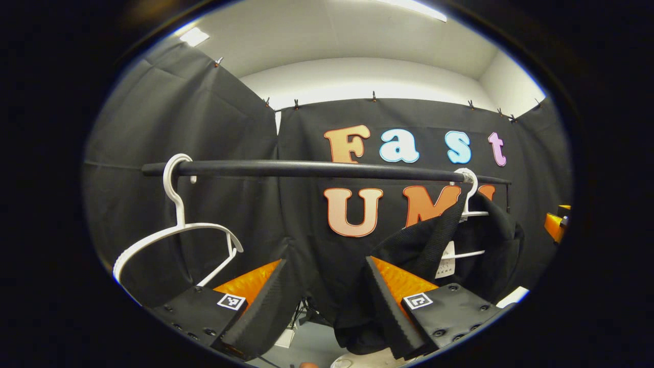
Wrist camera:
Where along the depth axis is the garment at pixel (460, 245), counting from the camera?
24.5 centimetres.
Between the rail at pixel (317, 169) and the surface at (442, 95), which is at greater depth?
The surface at (442, 95).
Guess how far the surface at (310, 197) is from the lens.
101.8 centimetres.
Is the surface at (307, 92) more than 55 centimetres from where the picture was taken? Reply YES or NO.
YES.
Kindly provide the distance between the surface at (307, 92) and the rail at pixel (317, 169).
143.4 centimetres.
